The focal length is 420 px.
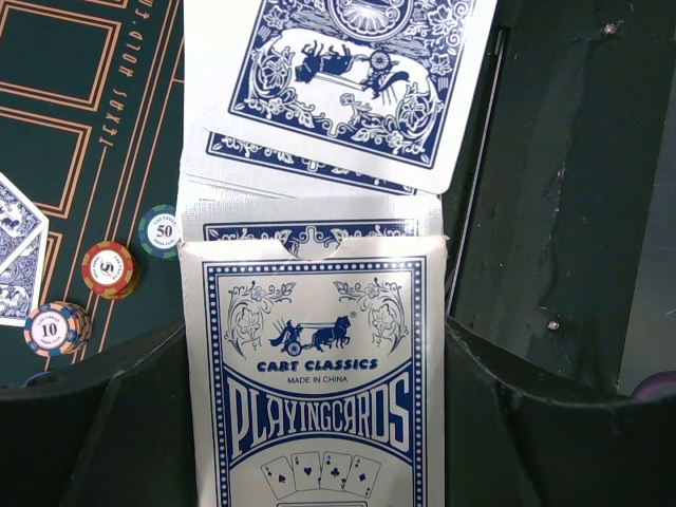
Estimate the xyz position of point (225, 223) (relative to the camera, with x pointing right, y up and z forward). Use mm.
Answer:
(-27, 9, 102)

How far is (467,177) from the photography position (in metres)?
0.34

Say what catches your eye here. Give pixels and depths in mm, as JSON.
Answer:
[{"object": "teal chip", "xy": [162, 231], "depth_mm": 305}, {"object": "open card box", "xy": [318, 381], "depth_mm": 102}, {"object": "red chip", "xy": [111, 269], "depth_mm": 311}]

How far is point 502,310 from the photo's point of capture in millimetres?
321

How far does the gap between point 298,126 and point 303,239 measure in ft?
0.09

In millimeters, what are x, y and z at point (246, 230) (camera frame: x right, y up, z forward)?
(-22, 7, 102)

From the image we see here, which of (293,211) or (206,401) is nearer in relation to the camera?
(206,401)

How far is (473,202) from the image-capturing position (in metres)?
0.33

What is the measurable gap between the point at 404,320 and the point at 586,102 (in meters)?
0.32

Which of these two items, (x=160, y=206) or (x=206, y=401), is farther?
(x=160, y=206)

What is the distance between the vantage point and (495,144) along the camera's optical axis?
33.2 centimetres

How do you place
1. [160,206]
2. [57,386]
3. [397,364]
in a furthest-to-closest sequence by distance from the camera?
[160,206]
[397,364]
[57,386]

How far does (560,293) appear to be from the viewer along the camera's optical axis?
32.0 cm

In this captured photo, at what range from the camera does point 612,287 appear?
1.048ft

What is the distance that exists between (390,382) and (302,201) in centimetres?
4.9

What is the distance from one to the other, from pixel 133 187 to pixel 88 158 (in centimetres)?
4.6

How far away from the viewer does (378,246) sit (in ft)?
0.33

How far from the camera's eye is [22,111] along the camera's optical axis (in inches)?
13.50
